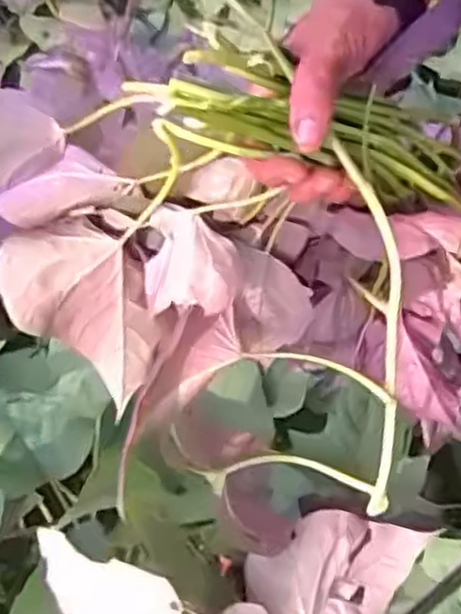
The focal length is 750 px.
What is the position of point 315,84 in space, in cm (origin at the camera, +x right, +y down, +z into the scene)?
(4.0, -10.1, 34.2)

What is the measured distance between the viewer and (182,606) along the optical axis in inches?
17.35

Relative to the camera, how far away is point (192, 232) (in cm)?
39.7

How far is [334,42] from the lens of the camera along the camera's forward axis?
13.56 inches

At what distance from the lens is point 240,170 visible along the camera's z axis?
1.293ft

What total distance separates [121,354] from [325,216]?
0.486ft

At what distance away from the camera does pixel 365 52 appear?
0.35 m

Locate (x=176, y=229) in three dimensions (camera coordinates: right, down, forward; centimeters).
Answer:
(-2.6, -4.0, 40.1)

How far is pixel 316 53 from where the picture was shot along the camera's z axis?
0.35 metres

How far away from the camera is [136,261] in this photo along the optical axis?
444 millimetres

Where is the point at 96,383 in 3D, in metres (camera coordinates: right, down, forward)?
(-0.113, 0.067, 0.674)

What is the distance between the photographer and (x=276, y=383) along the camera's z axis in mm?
734

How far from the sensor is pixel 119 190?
0.42 m
